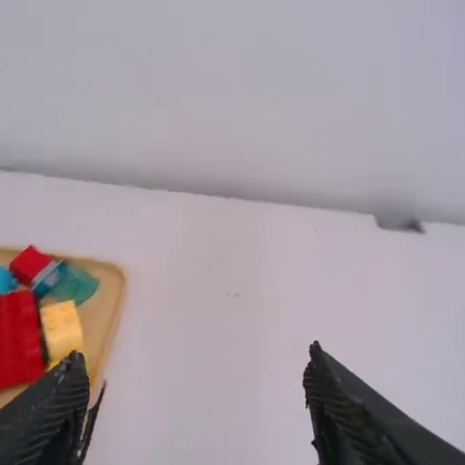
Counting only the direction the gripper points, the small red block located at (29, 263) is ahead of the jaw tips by 26.8 cm.
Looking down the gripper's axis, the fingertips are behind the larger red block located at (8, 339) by 18.5 cm.
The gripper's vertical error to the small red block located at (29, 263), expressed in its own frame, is 12.5 cm down.
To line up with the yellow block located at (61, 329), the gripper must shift left.
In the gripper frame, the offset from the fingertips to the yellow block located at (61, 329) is 11.9 cm left, 15.5 cm down and 20.0 cm forward.
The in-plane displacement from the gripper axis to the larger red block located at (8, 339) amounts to 16.1 cm left and 15.3 cm down.
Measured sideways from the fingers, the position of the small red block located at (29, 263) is 16.8 cm left.
